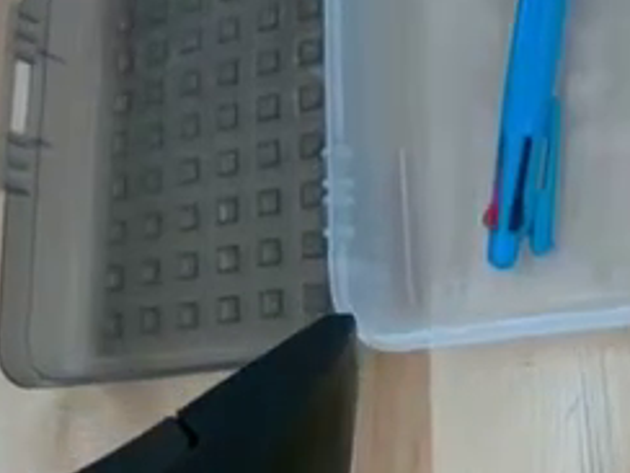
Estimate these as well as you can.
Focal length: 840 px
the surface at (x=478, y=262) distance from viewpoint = 24 cm.
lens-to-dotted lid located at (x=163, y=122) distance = 32 cm.
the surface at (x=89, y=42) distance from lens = 34 cm.
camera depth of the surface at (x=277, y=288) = 28 cm.
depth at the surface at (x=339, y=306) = 23 cm.
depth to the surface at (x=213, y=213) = 30 cm.
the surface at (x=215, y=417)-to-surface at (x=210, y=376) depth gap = 21 cm.
